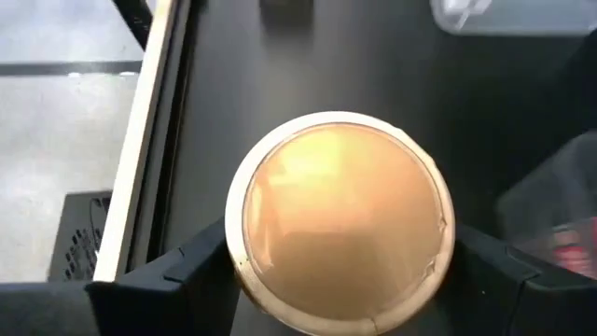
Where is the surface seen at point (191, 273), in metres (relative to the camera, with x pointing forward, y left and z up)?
(0.062, 0.022, -0.021)

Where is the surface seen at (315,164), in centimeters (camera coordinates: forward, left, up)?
(8.0, -0.4, 0.2)

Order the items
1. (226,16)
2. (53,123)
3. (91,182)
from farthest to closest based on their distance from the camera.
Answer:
(53,123) → (91,182) → (226,16)

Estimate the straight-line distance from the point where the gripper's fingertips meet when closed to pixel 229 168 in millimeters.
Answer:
172

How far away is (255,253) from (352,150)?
0.036 meters

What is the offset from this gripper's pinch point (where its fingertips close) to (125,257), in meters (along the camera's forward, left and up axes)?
(0.108, 0.138, -0.043)

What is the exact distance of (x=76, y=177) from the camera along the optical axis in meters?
1.146

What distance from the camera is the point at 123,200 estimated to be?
23.3 centimetres

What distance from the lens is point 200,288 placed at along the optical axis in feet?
0.212

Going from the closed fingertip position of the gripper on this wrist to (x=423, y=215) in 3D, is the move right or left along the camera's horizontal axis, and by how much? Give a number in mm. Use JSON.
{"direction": "right", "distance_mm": 20}

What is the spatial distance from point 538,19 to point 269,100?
0.967 feet

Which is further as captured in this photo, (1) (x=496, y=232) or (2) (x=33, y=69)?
(2) (x=33, y=69)

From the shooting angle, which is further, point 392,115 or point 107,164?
point 107,164

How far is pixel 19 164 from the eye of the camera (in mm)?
1168

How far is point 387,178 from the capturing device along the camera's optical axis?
0.259 feet

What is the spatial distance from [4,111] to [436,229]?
1774 mm

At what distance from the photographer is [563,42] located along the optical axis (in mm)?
338

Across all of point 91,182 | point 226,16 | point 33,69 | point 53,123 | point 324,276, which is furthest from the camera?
point 33,69

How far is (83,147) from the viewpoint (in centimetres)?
120.1

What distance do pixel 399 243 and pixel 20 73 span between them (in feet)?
6.141

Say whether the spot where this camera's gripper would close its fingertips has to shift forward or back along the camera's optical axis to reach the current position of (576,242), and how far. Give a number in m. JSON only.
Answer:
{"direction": "forward", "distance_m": 0.059}

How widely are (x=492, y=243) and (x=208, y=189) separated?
8.68 inches

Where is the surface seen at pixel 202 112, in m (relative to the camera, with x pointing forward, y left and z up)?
(0.287, 0.093, 0.055)

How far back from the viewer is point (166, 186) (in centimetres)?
25.2

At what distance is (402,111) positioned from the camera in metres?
0.294

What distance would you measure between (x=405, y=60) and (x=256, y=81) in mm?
160
